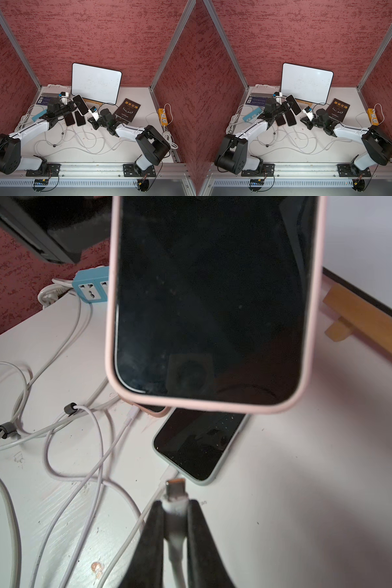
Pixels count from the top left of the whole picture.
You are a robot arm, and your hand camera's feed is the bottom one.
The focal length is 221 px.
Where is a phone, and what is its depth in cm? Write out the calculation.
Position in the image: (213, 297)
Opposite edges: (108, 296), (317, 306)
Span in pixels = sqrt((317 - 108)^2 + (306 - 296)^2) = 209 px
Real span ≈ 7.3 cm
Depth = focal length * real span / span in pixels = 221 * 7.3 / 209 = 7.7 cm
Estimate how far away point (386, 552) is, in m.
0.15
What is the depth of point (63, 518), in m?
0.22
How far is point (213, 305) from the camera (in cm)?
7.8
